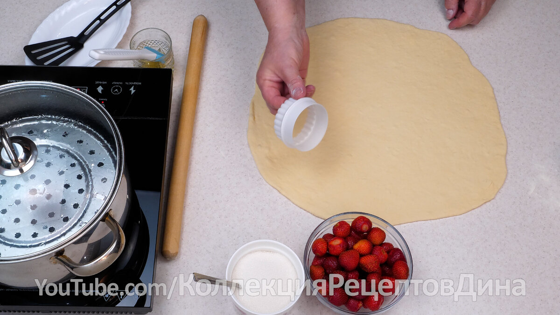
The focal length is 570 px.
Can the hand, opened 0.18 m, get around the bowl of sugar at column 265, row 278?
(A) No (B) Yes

B

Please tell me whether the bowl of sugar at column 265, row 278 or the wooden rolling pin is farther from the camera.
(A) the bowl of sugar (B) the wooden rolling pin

B

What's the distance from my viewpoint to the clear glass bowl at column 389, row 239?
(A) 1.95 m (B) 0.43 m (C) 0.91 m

C

